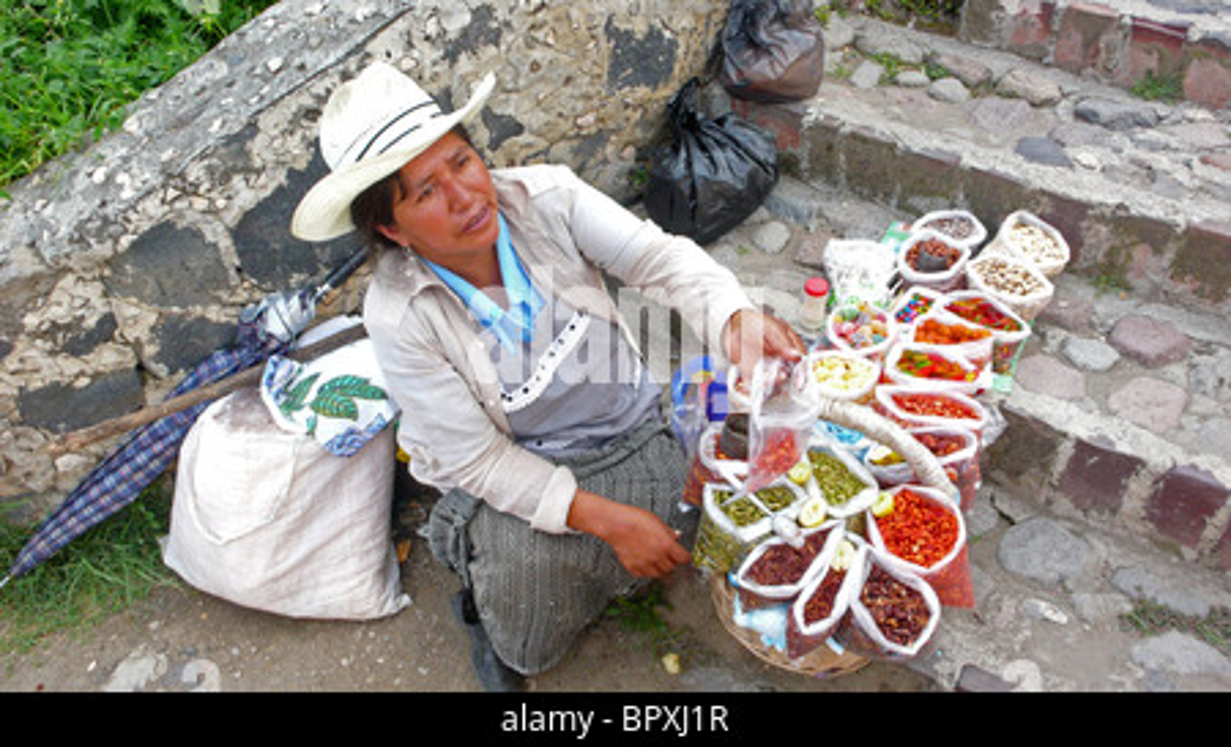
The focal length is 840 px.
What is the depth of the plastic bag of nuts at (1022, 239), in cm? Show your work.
Endpoints: (998, 228), (1070, 257)
True size ≈ 27.8 cm
Size in pixels = √((1070 − 998)² + (257 − 228)²) = 78 px
Distance = focal length × true size ÷ size in pixels = 840 × 27.8 ÷ 78 = 299.4 cm
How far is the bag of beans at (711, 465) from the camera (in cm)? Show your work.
Endpoints: (724, 424), (699, 507)
True size ≈ 22.6 cm
Size in pixels = √((724 − 699)² + (507 − 424)²) = 87 px
Distance = focal length × true size ÷ size in pixels = 840 × 22.6 ÷ 87 = 218.2 cm
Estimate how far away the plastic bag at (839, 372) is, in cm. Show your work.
Endpoints: (810, 372), (880, 372)
True size ≈ 21.3 cm
Size in pixels = 880 − 810 = 70 px
Distance = focal length × true size ÷ size in pixels = 840 × 21.3 ÷ 70 = 255.6 cm
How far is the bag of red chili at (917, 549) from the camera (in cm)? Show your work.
Endpoints: (867, 515), (974, 594)
True size ≈ 34.0 cm
Size in pixels = √((974 − 867)² + (594 − 515)²) = 133 px
Distance = focal length × true size ÷ size in pixels = 840 × 34.0 ÷ 133 = 214.7 cm
